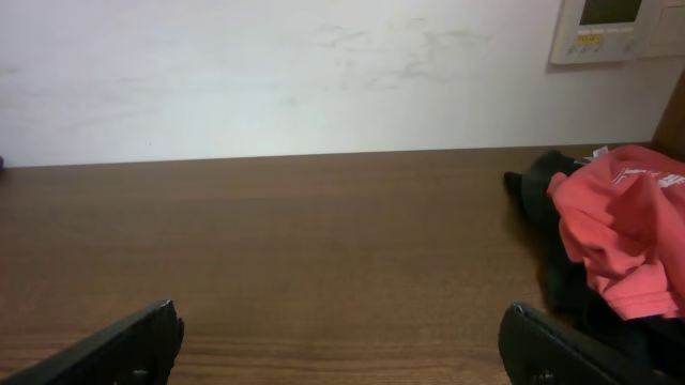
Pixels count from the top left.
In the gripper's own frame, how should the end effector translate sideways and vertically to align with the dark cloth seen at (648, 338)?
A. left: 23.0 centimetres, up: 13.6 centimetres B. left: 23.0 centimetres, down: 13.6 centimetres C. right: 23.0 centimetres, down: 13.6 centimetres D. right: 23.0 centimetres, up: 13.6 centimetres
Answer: C. right: 23.0 centimetres, down: 13.6 centimetres
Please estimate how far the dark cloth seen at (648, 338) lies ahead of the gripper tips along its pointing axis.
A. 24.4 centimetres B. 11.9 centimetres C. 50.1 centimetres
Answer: B. 11.9 centimetres
